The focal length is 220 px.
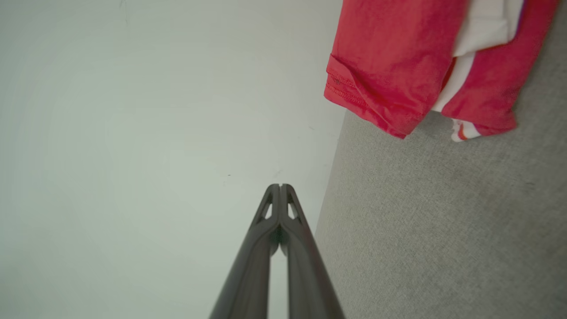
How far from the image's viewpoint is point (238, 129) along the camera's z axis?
39.7 cm

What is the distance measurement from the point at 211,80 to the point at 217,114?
57mm

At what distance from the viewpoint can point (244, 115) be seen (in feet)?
1.280

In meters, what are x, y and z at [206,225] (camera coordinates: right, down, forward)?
(-0.164, 0.145, 0.465)

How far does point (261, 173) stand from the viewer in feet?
1.398

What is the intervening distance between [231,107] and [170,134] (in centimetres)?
12.2

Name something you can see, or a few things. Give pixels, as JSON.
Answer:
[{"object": "garment", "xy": [398, 57]}]

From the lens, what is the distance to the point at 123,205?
45.3 cm

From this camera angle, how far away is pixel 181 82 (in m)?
0.366

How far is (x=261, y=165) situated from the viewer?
423 mm

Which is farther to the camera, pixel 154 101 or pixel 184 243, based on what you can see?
pixel 184 243

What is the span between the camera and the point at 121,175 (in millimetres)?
422

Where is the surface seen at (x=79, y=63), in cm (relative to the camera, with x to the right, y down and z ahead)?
(-37.7, -17.5, 38.8)

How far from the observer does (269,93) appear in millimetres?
387

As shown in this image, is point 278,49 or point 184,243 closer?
point 278,49

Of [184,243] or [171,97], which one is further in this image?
[184,243]

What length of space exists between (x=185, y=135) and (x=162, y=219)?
0.195 m

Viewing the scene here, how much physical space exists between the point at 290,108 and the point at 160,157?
0.857 feet
